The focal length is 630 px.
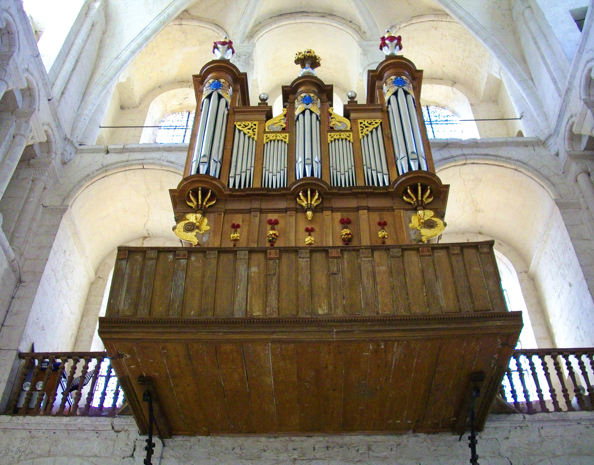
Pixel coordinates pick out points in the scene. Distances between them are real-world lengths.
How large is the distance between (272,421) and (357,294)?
1886 mm

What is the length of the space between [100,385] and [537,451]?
7.00 meters

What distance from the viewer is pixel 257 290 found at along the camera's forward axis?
6.02m

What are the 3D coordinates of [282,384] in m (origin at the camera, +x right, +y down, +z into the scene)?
(-0.15, 1.53, 6.32)

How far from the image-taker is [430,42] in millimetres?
14445

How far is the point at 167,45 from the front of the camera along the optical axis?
47.4 ft

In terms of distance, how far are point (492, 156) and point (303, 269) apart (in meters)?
6.25

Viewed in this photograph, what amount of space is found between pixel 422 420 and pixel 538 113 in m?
6.98

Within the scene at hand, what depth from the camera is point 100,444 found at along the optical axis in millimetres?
7453

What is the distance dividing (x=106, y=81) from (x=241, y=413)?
787 cm

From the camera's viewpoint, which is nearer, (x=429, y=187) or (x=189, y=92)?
(x=429, y=187)

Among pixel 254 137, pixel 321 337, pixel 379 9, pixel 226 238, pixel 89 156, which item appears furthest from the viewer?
pixel 379 9

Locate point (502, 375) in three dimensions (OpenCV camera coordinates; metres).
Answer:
(2.04, 1.42, 6.23)

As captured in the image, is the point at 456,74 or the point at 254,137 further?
the point at 456,74

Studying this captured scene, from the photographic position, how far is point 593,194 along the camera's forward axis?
32.1ft

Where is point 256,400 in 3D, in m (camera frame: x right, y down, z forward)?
(-0.42, 1.74, 6.53)

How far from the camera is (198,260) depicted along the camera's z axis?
6.21 m

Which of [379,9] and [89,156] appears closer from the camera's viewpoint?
[89,156]

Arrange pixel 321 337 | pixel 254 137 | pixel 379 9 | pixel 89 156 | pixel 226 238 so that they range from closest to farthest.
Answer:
pixel 321 337
pixel 226 238
pixel 254 137
pixel 89 156
pixel 379 9

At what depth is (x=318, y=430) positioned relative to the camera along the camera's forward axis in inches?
274

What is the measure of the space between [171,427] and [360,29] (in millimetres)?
10391

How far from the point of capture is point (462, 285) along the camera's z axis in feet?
19.5

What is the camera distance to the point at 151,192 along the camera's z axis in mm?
11797
